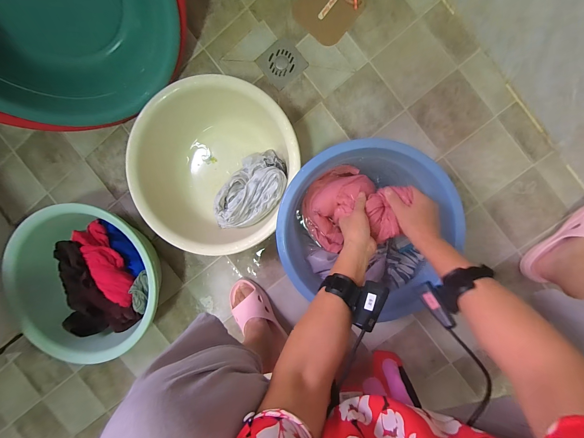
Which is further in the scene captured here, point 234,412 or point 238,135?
point 238,135

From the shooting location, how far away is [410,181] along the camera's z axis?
1.766ft

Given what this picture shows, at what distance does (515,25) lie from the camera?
517 mm

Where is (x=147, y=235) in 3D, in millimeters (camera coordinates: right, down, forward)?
(-403, 46, 729)

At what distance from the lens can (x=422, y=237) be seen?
16.86 inches

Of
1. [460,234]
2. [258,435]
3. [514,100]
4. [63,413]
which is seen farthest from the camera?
[63,413]

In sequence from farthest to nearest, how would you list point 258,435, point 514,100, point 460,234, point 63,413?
point 63,413, point 514,100, point 460,234, point 258,435

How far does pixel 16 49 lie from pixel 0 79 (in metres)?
0.10

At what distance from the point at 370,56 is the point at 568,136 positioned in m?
0.48

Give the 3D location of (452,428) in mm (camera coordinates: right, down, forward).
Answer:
(170, 222, 276)

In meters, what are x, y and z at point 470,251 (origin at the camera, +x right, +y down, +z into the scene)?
(0.455, 0.083, 0.664)

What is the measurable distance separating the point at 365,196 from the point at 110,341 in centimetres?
76.9

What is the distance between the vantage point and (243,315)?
680 millimetres

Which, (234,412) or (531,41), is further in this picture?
(531,41)

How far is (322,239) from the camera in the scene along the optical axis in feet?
1.91

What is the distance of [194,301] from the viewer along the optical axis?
75.0 cm

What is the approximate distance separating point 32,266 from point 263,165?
2.176ft

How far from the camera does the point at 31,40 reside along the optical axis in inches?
24.12

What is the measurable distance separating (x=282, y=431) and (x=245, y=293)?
458 mm

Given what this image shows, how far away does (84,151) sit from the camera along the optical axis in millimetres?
729

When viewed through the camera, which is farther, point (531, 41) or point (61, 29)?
point (61, 29)

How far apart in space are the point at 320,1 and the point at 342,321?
28.81 inches

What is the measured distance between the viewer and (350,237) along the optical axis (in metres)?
0.45
